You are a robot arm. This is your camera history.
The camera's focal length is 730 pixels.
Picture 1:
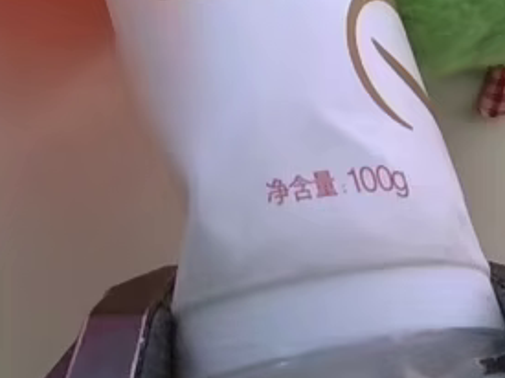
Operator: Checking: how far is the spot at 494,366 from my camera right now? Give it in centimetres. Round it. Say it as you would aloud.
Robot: Seven centimetres.
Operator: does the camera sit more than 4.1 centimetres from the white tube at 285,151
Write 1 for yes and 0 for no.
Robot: 1
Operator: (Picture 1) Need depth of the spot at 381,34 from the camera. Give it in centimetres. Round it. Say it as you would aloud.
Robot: Nine centimetres.
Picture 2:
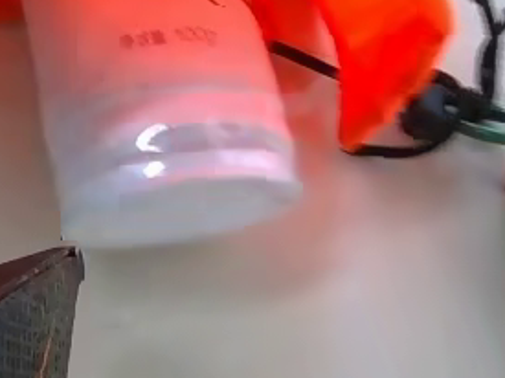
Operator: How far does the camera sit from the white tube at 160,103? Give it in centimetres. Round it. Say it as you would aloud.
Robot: Thirteen centimetres.
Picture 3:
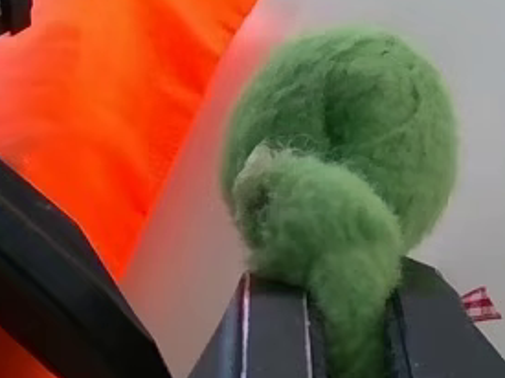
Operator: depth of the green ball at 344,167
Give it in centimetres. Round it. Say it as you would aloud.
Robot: Nine centimetres.
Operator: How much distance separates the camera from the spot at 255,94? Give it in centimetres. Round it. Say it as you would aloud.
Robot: Nine centimetres.
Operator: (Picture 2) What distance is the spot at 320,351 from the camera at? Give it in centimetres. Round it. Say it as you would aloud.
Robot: Thirteen centimetres.
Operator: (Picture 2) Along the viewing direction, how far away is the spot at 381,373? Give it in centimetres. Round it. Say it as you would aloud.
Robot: Thirteen centimetres.
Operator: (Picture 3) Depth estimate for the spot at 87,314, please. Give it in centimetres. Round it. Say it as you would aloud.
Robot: Eleven centimetres.
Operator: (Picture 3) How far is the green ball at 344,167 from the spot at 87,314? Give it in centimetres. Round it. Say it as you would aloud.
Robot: Five centimetres.
